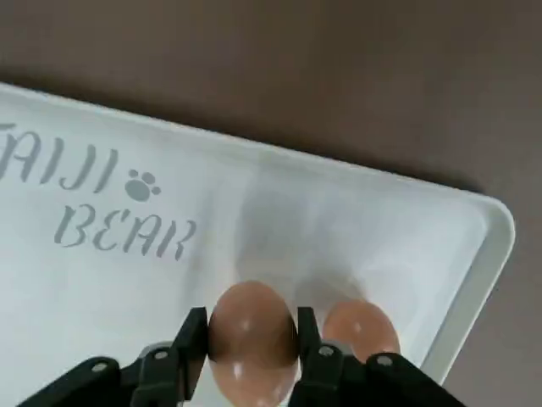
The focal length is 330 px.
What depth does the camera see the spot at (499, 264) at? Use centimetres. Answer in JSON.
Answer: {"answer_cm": 19.6}
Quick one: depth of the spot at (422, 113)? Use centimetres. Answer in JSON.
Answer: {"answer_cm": 17.1}
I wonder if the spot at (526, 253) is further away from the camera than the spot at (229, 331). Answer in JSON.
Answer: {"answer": true}
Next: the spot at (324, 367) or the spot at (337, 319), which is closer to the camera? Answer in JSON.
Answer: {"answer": "spot at (324, 367)"}
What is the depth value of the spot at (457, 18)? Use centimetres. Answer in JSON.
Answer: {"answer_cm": 15.8}
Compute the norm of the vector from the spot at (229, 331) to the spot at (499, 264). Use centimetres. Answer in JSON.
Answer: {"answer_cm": 16.5}
